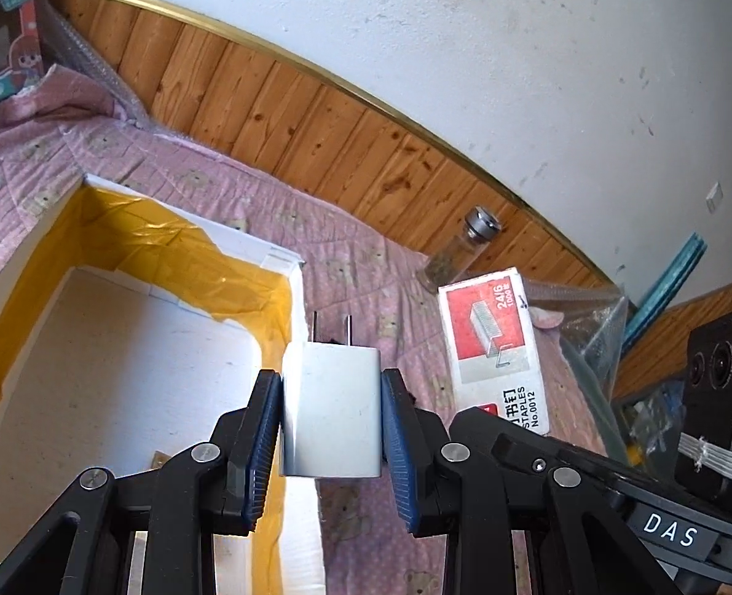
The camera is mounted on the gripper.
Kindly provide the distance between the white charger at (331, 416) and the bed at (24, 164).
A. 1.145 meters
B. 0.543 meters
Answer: B
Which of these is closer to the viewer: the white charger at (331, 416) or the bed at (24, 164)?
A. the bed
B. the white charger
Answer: B
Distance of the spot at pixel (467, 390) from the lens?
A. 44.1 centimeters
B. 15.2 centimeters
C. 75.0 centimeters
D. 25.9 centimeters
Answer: B
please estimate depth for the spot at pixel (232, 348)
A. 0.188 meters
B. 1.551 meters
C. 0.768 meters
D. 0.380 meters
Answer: D
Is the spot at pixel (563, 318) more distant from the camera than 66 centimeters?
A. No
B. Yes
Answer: B
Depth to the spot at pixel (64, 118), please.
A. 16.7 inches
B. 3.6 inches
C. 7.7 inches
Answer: A
